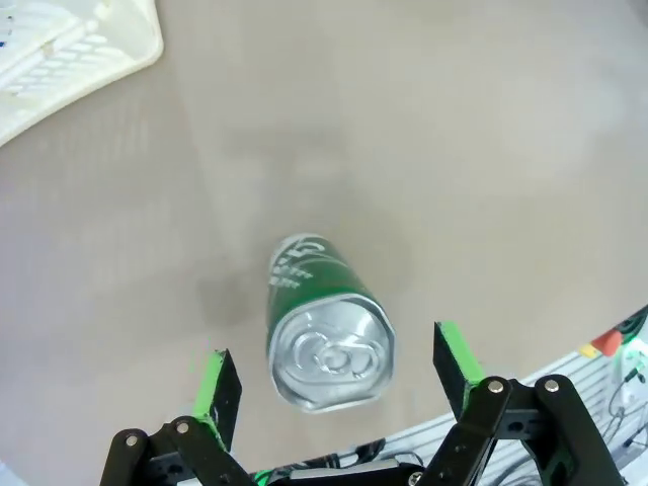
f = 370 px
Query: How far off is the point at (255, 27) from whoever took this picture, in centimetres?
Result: About 22.3 centimeters
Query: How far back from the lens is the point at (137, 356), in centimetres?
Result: About 26.3 centimeters
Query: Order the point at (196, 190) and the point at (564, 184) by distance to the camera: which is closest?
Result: The point at (196, 190)
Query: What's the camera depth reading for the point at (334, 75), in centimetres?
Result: About 23.9 centimeters
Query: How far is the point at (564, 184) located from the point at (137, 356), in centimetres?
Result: About 39.9 centimeters
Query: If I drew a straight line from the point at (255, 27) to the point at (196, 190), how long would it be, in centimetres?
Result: About 12.4 centimeters
